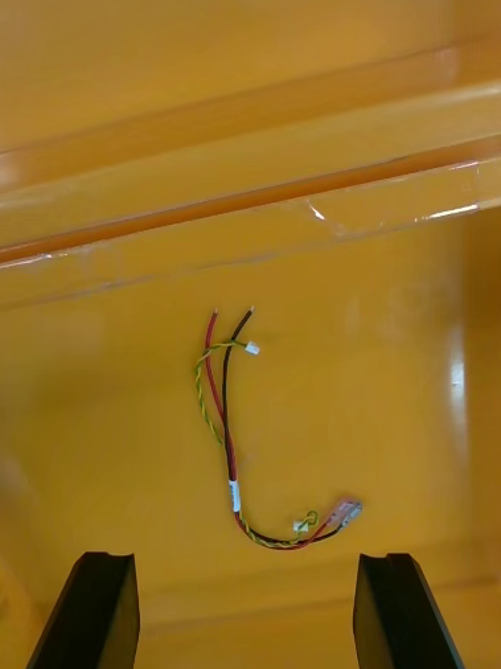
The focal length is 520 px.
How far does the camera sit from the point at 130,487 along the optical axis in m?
0.287

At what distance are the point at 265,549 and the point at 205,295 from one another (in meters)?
0.170

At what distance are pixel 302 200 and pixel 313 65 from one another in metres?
0.074

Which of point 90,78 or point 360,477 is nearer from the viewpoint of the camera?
point 90,78

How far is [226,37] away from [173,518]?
24.4cm

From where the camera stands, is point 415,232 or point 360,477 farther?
point 360,477

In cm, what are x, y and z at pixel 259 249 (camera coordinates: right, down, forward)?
(0.3, -2.5, 15.1)

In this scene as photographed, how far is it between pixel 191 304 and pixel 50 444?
4.38 inches

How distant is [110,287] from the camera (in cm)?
15.6

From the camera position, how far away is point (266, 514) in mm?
300

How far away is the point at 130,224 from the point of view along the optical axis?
0.148 metres

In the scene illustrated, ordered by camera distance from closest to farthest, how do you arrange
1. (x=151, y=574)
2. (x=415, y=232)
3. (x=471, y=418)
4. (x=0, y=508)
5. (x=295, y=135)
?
(x=295, y=135), (x=415, y=232), (x=471, y=418), (x=0, y=508), (x=151, y=574)

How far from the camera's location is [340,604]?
1.110 ft

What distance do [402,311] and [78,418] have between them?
166 millimetres

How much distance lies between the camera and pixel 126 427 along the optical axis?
267mm

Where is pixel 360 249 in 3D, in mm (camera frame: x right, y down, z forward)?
(47, -36, 222)

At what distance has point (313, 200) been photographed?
14.4 cm

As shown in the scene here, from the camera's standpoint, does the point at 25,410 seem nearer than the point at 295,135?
No

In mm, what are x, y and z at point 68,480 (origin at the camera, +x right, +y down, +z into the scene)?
(-99, 79, 284)

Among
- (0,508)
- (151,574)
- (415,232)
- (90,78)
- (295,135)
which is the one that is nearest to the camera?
(295,135)

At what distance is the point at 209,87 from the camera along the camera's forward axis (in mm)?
189

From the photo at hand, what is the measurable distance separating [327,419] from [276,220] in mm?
146

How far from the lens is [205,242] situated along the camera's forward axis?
0.491 ft
